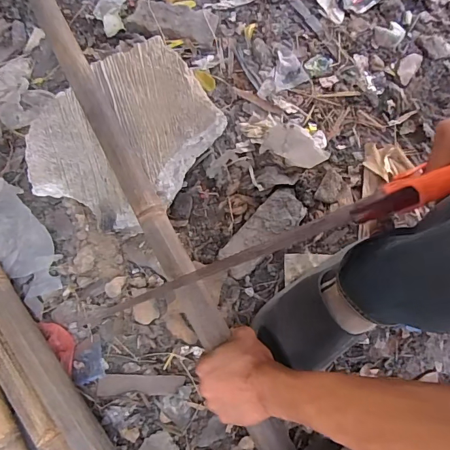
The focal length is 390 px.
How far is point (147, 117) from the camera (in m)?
0.591
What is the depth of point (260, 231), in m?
0.595
